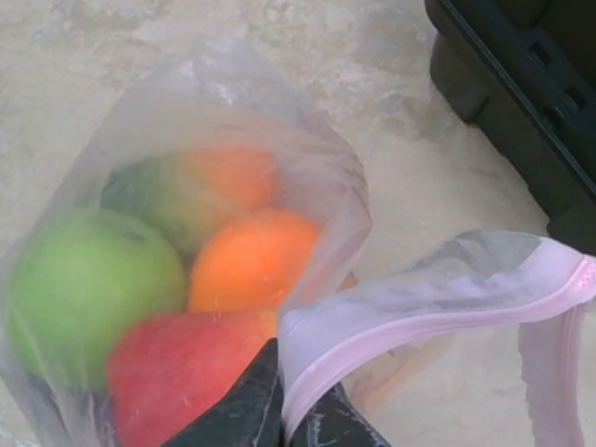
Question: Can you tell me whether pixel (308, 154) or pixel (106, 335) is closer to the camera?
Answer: pixel (106, 335)

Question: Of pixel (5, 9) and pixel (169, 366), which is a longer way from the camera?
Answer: pixel (5, 9)

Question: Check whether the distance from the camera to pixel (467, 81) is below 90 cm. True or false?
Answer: true

